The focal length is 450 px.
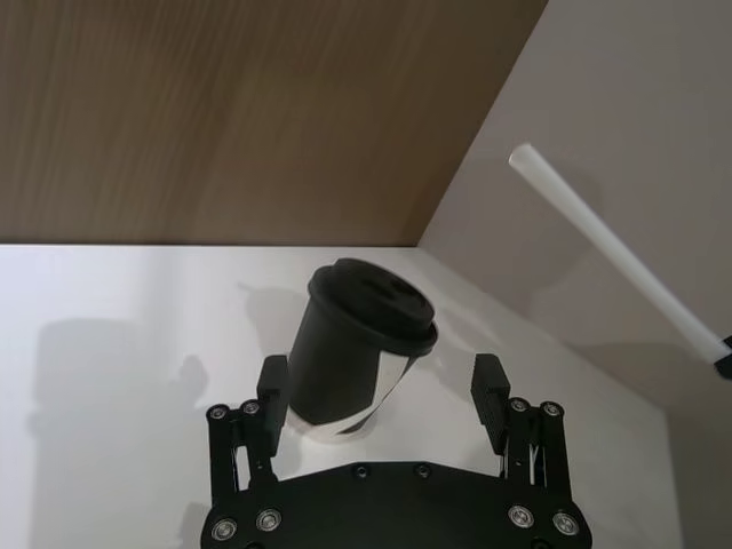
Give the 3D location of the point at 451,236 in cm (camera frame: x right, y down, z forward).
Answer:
(16.9, -8.0, 88.5)

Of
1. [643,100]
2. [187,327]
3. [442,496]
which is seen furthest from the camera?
[643,100]

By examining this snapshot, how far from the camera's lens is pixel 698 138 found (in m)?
0.629

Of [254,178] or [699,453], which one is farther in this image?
[699,453]

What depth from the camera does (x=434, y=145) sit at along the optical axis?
70.3cm

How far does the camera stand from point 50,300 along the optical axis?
0.302 m

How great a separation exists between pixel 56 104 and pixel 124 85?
0.155ft

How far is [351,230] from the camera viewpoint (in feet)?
2.181

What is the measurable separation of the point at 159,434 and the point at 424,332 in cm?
17.3

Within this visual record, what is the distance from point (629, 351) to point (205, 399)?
2.283ft

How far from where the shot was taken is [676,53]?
2.048 ft

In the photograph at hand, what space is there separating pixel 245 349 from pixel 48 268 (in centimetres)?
15.3

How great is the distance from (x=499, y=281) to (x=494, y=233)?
0.295 feet

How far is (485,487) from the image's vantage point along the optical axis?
0.123 meters

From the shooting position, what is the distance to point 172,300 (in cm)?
35.3

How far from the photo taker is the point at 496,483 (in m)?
0.125

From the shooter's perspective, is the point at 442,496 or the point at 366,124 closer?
the point at 442,496

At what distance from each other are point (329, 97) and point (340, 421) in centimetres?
34.0

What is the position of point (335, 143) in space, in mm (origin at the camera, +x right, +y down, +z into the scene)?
(-35, -158, 533)

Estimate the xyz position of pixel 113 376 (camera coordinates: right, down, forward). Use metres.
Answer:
(-0.153, 0.061, 0.272)

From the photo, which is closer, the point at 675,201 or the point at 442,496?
the point at 442,496

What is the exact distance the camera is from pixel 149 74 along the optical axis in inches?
13.19

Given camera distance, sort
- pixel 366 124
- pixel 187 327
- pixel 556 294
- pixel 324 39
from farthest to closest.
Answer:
1. pixel 556 294
2. pixel 366 124
3. pixel 324 39
4. pixel 187 327
